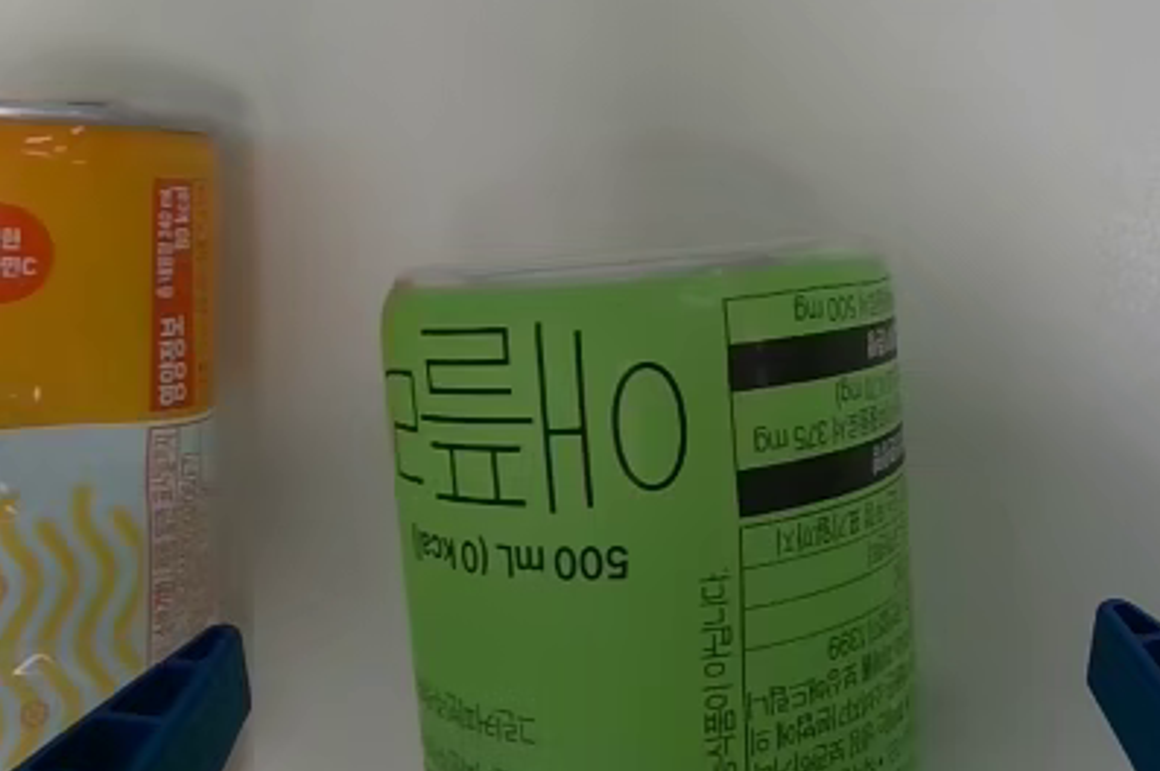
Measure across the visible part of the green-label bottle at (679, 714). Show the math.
Actual size ≈ 5.9 cm
Edge pixels: (423, 731), (919, 700)
Size in pixels = sqrt((919 - 423)^2 + (731 - 700)^2) = 497 px
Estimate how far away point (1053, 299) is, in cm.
16.4
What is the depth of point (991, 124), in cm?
16.5
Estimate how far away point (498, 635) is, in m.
0.122
